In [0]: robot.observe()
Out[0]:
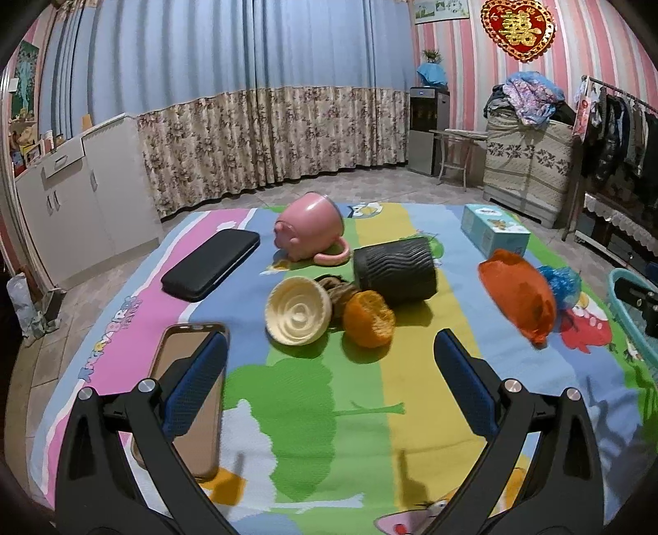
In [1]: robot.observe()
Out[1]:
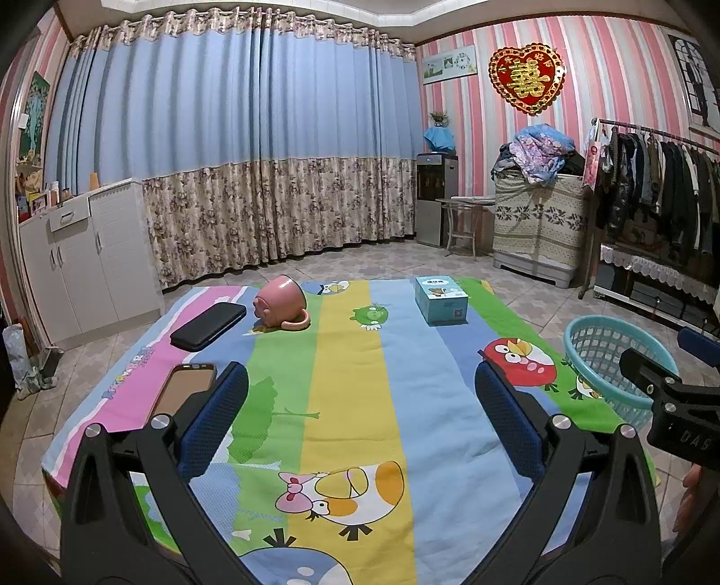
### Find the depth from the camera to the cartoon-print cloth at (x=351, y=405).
Approx. 11.4 in

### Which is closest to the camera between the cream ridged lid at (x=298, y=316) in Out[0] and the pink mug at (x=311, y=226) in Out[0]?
The cream ridged lid

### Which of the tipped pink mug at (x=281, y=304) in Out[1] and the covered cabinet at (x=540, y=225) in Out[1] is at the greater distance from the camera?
The covered cabinet

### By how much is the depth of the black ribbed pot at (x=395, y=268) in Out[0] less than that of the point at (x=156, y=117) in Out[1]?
48.6 in

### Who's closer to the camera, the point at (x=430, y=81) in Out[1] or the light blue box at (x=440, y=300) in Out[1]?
The light blue box at (x=440, y=300) in Out[1]

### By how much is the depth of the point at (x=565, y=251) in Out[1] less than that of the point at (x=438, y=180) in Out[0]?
29.8 in

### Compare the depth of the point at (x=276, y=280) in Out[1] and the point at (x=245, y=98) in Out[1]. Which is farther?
The point at (x=245, y=98) in Out[1]

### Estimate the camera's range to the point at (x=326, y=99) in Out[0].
Approx. 83.9 in

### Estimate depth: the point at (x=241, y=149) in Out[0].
Approx. 77.3 in

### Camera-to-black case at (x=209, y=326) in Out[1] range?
Approx. 16.9 in

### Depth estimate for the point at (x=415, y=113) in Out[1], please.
Approx. 111.3 in

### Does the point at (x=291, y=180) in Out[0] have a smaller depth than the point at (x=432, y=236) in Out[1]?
Yes

